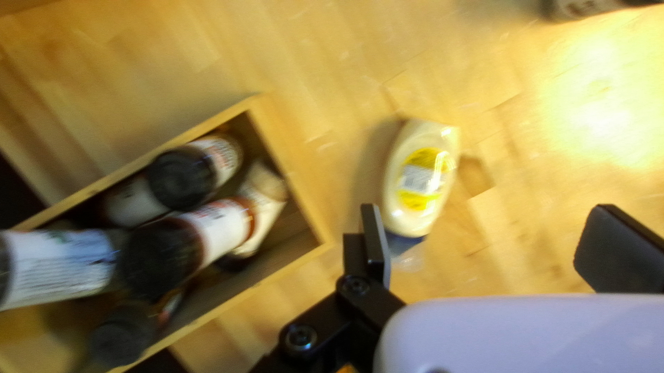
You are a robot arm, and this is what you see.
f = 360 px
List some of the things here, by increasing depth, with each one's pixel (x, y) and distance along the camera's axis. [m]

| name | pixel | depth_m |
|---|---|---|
| small spice bottle | [159, 256] | 0.228 |
| white plastic bottle | [38, 267] | 0.242 |
| small spice bottle | [185, 177] | 0.249 |
| small spice bottle | [132, 326] | 0.288 |
| white plastic bottle | [263, 185] | 0.322 |
| white plastic bottle | [421, 166] | 0.325 |
| wooden box | [51, 337] | 0.328 |

